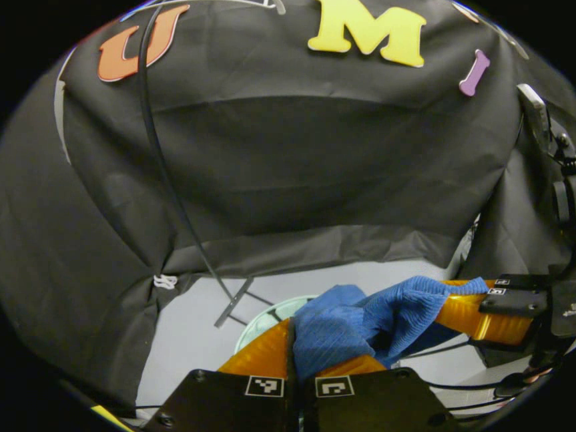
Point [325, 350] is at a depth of 8.9 centimeters.
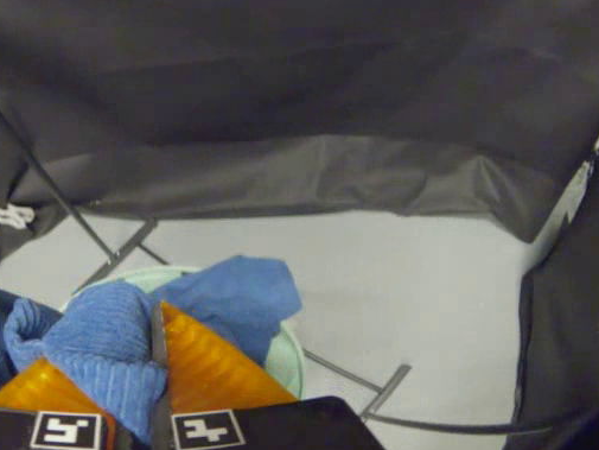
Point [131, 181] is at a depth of 85.2 centimeters.
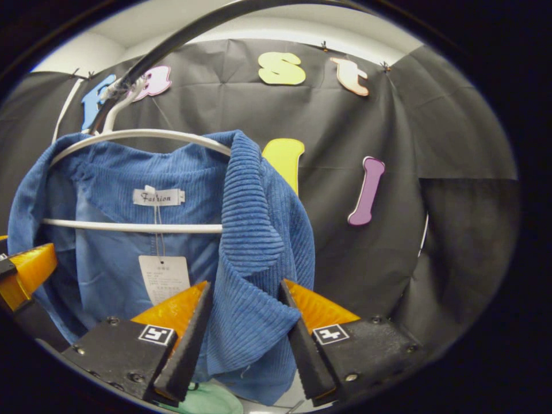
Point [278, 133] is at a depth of 56.1 centimeters.
